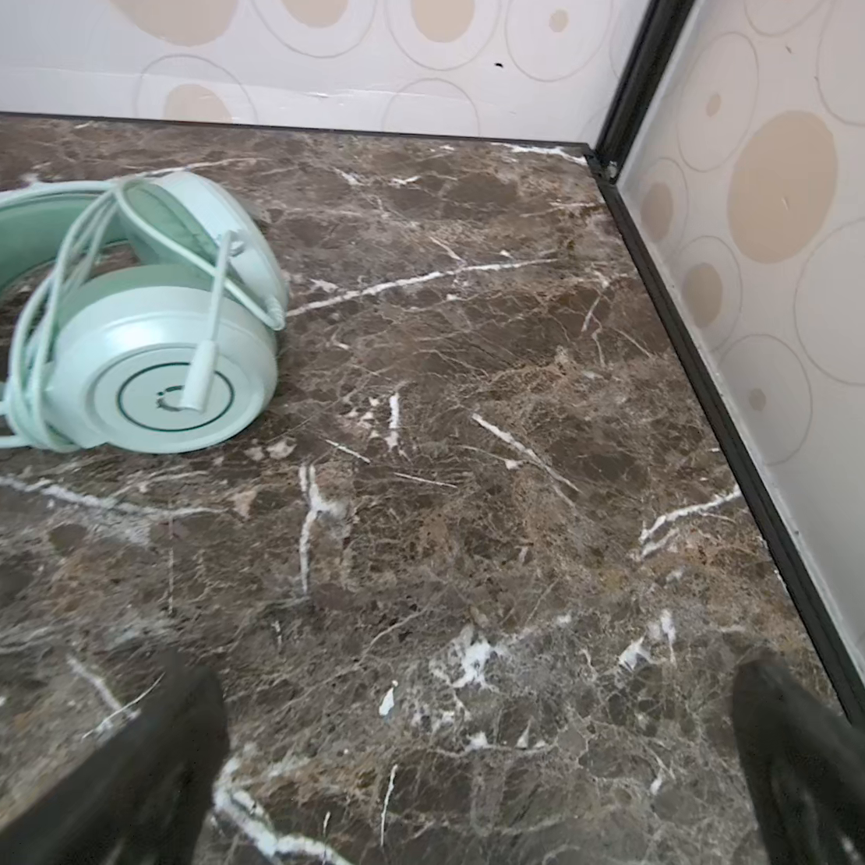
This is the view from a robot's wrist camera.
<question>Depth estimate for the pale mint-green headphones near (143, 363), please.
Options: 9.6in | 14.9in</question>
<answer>9.6in</answer>
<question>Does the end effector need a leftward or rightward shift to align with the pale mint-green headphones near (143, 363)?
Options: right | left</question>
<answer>left</answer>
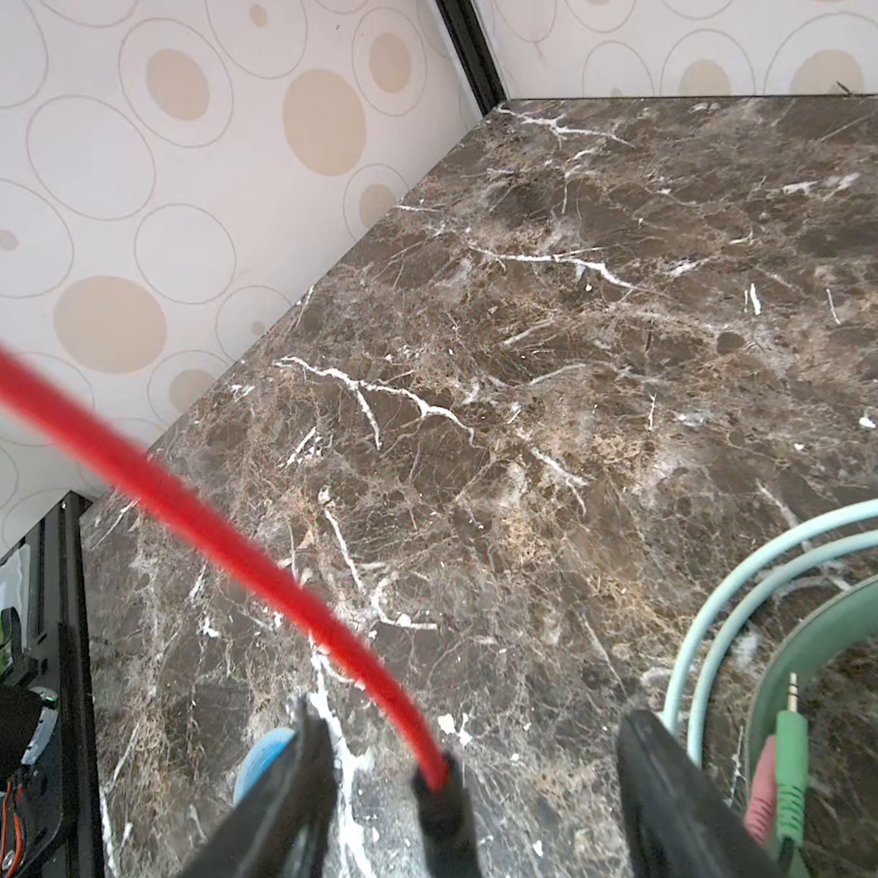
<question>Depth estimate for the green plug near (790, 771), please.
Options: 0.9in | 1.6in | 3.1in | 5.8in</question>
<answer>5.8in</answer>
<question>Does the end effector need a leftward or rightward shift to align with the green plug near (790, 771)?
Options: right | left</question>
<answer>right</answer>
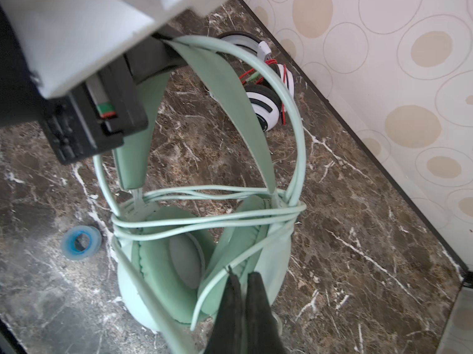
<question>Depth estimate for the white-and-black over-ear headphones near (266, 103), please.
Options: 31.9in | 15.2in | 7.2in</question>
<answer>15.2in</answer>
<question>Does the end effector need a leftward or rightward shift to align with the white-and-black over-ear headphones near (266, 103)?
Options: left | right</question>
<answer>right</answer>
